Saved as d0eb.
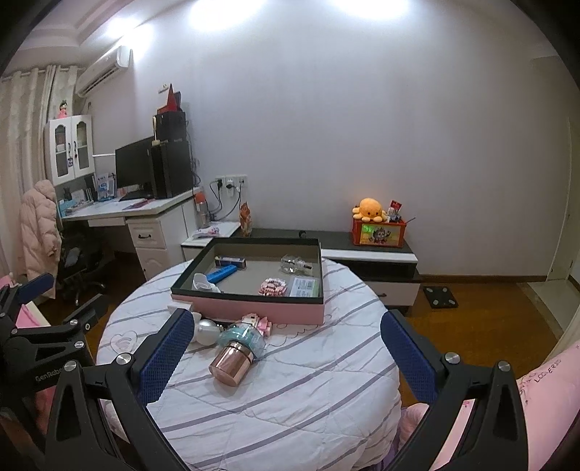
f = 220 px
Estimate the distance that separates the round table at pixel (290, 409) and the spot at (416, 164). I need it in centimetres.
150.9
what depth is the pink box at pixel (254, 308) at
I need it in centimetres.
35.9
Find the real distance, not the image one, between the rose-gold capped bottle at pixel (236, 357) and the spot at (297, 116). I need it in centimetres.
137.7
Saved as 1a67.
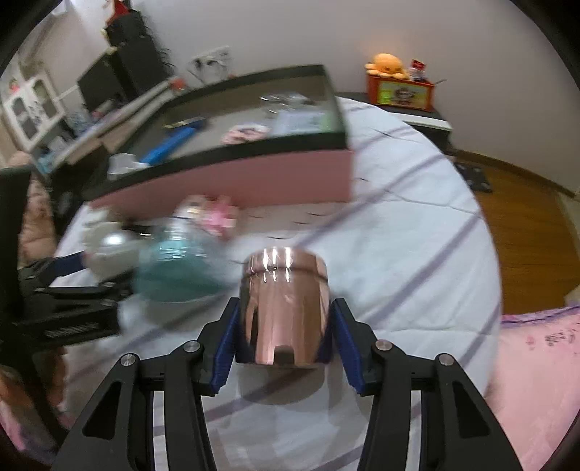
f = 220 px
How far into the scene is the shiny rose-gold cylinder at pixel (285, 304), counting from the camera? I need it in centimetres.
8.6
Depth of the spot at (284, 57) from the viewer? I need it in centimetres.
87.2
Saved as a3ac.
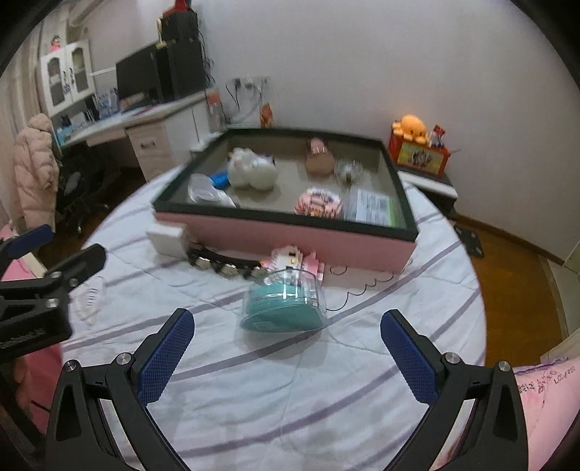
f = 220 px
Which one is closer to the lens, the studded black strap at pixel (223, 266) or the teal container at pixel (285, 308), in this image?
teal container
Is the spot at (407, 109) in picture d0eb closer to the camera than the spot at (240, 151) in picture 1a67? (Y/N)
N
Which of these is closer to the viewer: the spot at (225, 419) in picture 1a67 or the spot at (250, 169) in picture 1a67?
spot at (225, 419) in picture 1a67
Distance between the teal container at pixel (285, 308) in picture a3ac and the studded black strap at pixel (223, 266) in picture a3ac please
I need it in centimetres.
9.3
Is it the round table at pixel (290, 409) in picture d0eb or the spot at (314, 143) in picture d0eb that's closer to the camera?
round table at pixel (290, 409) in picture d0eb
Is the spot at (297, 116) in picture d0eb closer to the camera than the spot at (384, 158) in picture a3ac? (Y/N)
N
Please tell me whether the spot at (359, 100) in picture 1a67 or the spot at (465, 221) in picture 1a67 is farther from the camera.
spot at (359, 100) in picture 1a67
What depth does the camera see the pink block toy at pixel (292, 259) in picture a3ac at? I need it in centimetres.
20.0
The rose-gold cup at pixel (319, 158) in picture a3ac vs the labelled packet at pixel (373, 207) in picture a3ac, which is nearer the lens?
labelled packet
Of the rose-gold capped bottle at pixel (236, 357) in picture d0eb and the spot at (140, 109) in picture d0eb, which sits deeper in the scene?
spot at (140, 109) in picture d0eb
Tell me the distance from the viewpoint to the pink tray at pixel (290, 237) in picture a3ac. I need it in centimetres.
20.7
